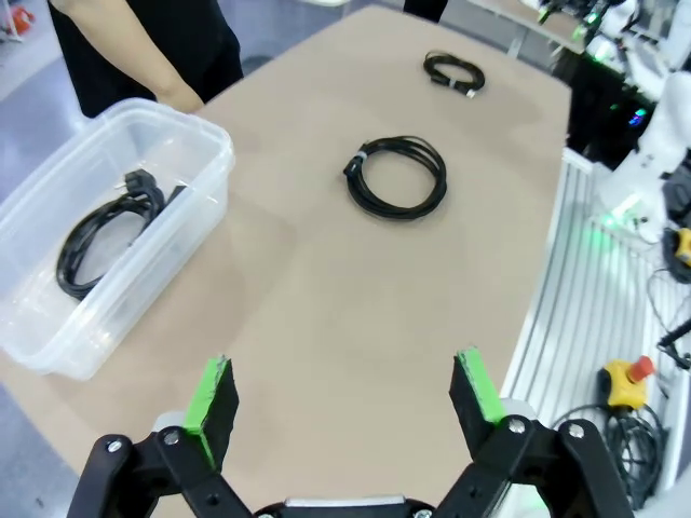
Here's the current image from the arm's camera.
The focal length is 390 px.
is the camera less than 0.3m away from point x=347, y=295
No
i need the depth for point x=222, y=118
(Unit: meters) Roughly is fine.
About 0.60m
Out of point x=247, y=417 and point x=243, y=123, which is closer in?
Point x=247, y=417
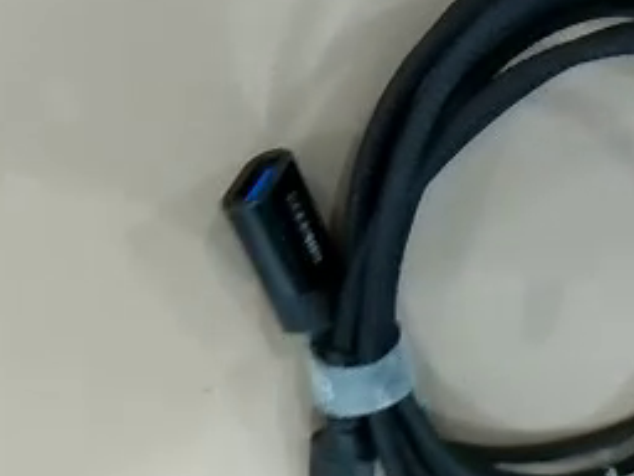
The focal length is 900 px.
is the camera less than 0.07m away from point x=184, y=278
No
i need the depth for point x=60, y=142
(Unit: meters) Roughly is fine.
About 0.16m
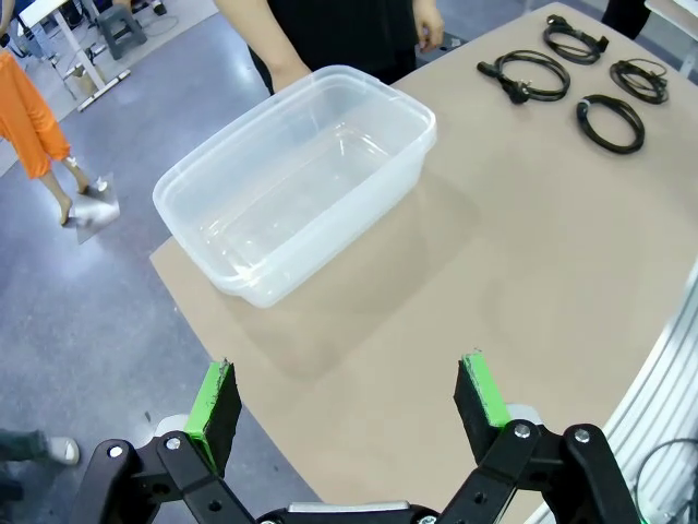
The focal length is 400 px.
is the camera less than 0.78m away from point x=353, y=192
Yes
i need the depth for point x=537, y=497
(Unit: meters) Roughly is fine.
About 0.35m
